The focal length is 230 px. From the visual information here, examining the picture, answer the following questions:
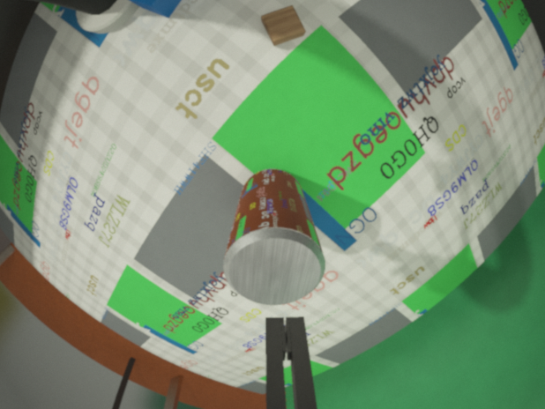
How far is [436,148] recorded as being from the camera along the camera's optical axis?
225mm

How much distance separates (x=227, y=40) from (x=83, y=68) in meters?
0.18

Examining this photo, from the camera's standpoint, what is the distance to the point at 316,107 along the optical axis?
0.21 meters

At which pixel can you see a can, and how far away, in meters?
(273, 241), 0.129 meters

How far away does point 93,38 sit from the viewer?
0.522 ft

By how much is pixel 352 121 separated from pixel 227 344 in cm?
42.1

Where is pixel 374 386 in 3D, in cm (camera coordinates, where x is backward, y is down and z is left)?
(-40.9, 45.0, -25.0)

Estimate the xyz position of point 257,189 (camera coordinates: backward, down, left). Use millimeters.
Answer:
(-187, -12, 12)

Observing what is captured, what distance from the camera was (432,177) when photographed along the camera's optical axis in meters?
0.24

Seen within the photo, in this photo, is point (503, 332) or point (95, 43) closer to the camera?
point (95, 43)

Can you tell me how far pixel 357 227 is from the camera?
0.884ft

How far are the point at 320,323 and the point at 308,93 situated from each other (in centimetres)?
34.4

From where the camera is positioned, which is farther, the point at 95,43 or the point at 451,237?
the point at 451,237

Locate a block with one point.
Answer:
(283, 25)

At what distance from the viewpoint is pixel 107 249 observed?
282mm

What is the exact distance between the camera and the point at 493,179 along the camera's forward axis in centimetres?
24.1

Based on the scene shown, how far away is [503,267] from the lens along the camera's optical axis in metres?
0.33

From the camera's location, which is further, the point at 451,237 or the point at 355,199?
the point at 451,237

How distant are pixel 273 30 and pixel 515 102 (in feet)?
1.20
